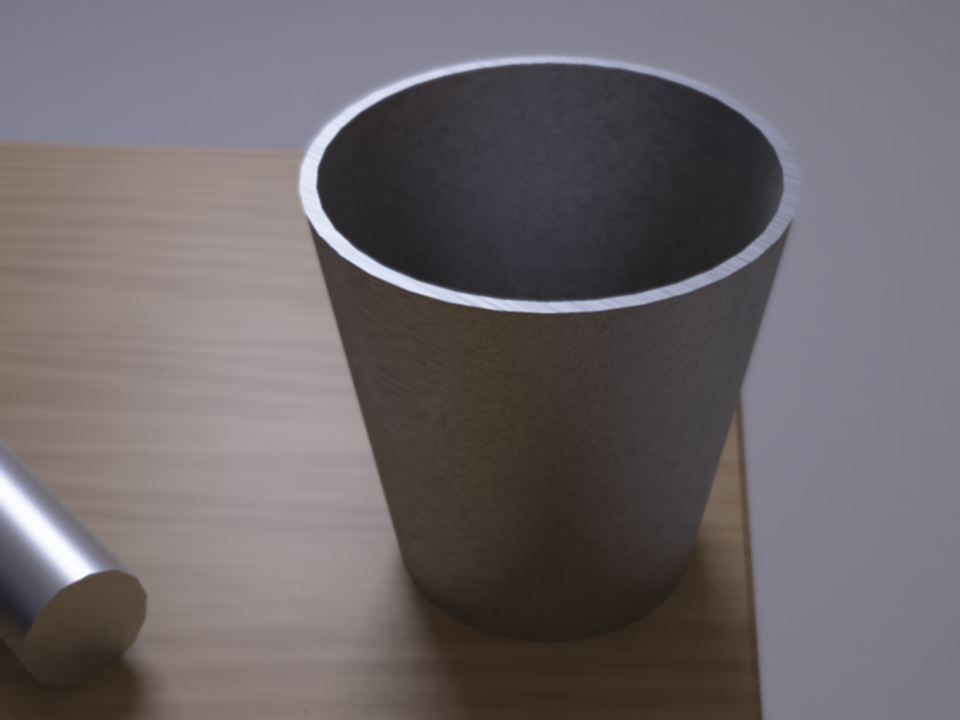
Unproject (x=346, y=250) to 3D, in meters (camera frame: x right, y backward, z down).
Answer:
(-0.023, -0.268, -0.019)

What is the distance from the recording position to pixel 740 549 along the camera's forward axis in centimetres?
33.9

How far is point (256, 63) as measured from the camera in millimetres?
2525

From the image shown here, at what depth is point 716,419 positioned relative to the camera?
0.292m

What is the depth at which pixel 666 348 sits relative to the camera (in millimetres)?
264

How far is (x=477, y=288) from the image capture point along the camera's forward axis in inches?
13.52

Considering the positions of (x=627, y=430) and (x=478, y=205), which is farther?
(x=478, y=205)

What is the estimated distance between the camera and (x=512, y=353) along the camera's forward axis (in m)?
0.260

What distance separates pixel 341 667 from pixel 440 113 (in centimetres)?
11.4

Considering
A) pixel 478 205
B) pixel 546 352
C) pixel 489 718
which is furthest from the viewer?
pixel 478 205

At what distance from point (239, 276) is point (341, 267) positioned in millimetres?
162

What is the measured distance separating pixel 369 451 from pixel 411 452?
0.077 metres

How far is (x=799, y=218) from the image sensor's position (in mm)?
2127

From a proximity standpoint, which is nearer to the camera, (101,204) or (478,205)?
(478,205)

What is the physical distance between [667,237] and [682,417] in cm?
6.1

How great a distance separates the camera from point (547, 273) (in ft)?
1.132

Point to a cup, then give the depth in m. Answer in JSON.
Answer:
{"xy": [548, 403], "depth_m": 0.267}

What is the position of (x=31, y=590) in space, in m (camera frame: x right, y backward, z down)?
(-0.085, -0.299, 0.044)
